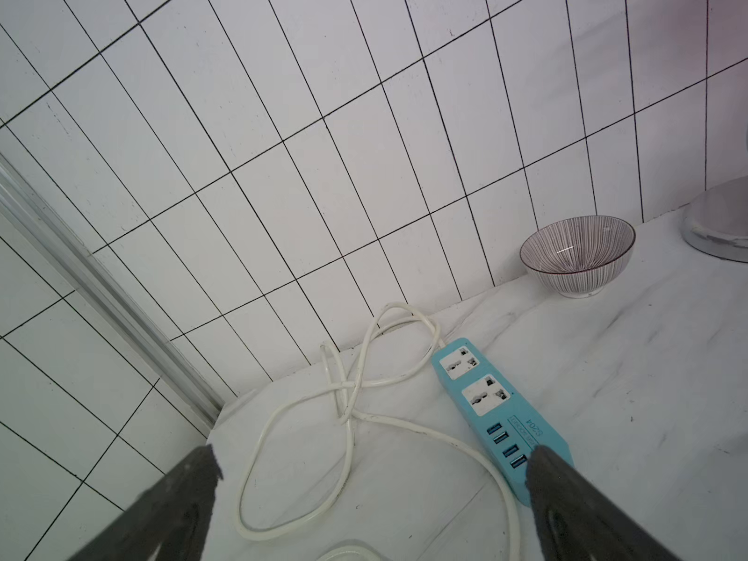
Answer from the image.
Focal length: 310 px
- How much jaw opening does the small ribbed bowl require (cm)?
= 11.2
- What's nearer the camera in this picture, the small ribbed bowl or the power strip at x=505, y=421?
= power strip
